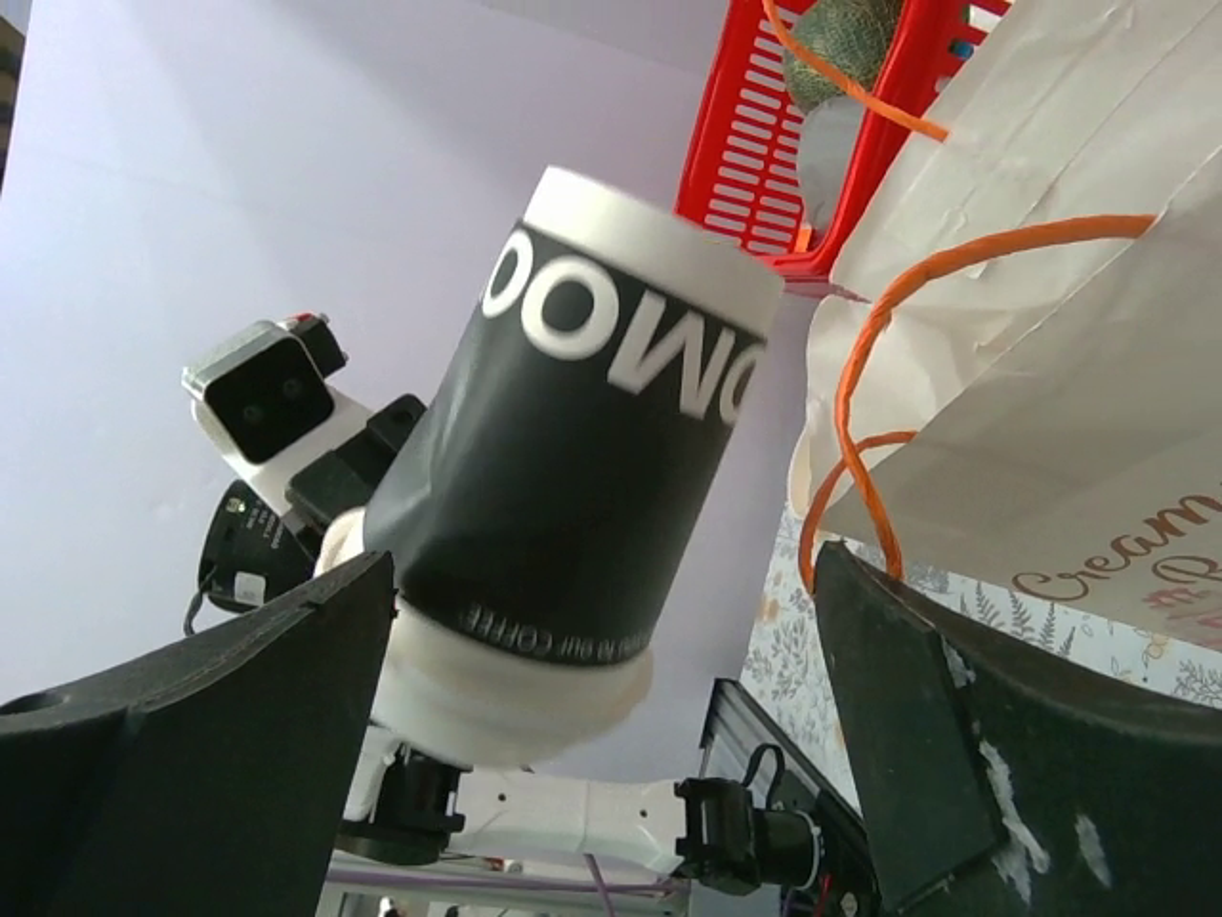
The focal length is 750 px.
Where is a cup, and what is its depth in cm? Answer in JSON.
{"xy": [573, 476], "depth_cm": 14.6}
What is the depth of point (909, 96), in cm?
34.8
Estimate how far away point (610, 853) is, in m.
0.619
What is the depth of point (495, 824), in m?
0.589
